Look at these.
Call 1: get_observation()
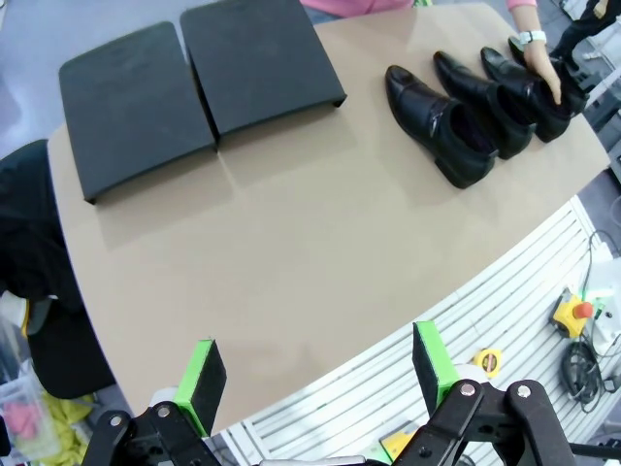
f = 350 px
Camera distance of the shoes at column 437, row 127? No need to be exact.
About 0.53 m.

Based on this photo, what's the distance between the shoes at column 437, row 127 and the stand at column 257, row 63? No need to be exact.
About 0.31 m.

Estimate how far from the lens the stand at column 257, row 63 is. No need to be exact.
About 0.51 m.

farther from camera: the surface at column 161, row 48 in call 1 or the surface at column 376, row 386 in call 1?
The surface at column 376, row 386 in call 1.

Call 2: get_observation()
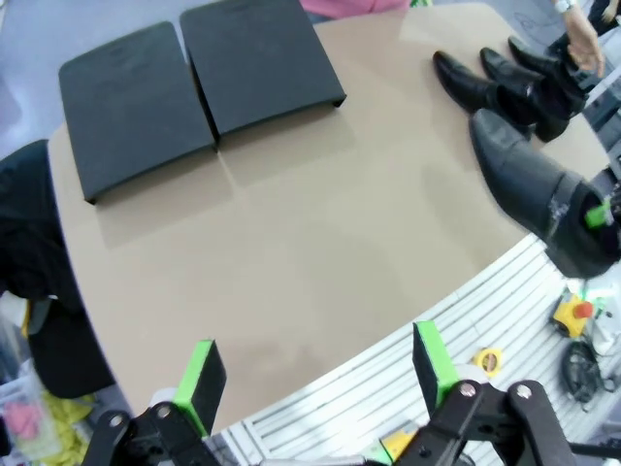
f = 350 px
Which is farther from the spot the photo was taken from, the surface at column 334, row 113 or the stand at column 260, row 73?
The surface at column 334, row 113.

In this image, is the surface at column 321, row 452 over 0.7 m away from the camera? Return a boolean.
False

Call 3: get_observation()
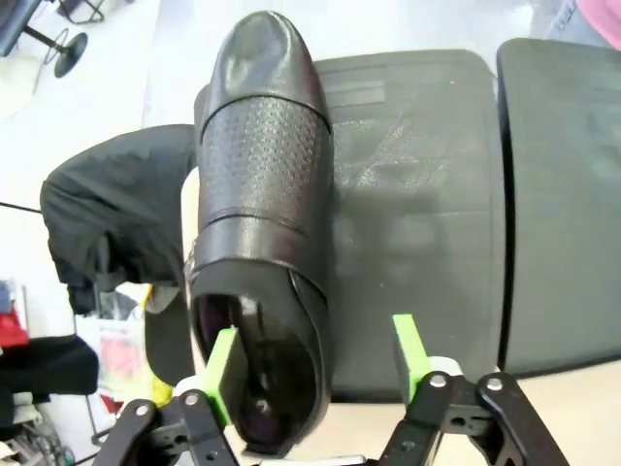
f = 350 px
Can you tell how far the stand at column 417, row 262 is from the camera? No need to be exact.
About 0.22 m.

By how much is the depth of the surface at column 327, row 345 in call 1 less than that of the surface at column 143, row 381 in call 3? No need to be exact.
0.72 m.

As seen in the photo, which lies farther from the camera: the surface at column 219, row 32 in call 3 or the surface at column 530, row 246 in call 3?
The surface at column 219, row 32 in call 3.

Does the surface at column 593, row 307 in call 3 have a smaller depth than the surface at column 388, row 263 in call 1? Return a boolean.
True

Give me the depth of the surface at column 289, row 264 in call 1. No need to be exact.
About 0.51 m.

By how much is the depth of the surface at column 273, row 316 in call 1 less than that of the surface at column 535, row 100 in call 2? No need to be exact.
0.12 m.

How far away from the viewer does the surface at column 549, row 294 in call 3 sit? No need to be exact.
About 0.21 m.

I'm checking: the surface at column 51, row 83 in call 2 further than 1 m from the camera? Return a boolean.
True

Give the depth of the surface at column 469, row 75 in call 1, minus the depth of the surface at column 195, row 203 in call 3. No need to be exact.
0.24 m.

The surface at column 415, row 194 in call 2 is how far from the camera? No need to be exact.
About 0.57 m.

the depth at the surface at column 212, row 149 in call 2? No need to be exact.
About 0.50 m.

